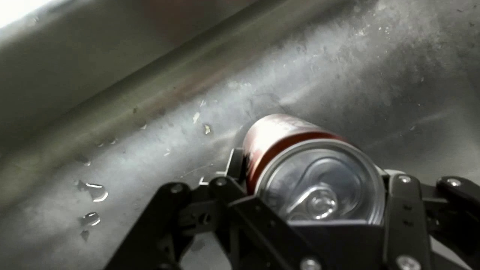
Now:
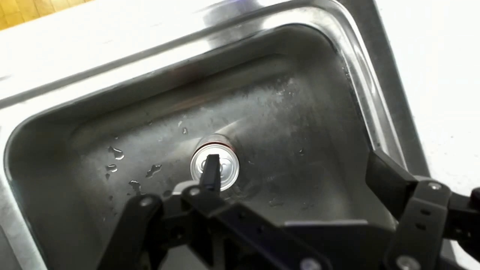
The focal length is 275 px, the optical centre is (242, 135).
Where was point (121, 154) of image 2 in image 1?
[103, 192]
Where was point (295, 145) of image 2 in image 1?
[401, 119]
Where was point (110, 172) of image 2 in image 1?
[89, 227]
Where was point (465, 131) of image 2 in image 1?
out of view
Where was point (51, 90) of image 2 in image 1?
out of view
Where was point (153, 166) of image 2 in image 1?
hidden
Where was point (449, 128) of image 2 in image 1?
out of view
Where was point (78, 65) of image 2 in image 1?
out of view
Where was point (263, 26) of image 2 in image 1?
out of view
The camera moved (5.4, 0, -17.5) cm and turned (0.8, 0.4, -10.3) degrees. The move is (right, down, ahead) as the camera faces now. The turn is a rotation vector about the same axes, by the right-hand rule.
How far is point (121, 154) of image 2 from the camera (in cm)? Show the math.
Match in image 1: (103, 192)
Lens distortion: small
With the camera's turn undone = (103, 192) rotated by (-0.8, -0.4, 10.3) degrees = (92, 170)
Parallax in x = 92 - 121 = -29 px
Pixels from centre = 92 - 242 = -150 px
Depth = (focal length * move right - pixels from centre * move ahead) / parallax = (275 * 5.4 - (-150) * (-17.5)) / (-29) = (1485 - 2625) / (-29) = -1140 / (-29) = 39.3 cm
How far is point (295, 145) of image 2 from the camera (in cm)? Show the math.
Match in image 1: (401, 119)
Lens distortion: small
With the camera's turn undone = (401, 119) rotated by (-0.8, -0.4, 10.3) degrees = (398, 151)
Parallax in x = 398 - 295 = 103 px
Pixels from centre = 398 - 242 = 156 px
Depth = (focal length * move right - pixels from centre * move ahead) / parallax = (275 * 5.4 - 156 * (-17.5)) / 103 = (1485 - (-2730)) / 103 = 4215 / 103 = 40.9 cm
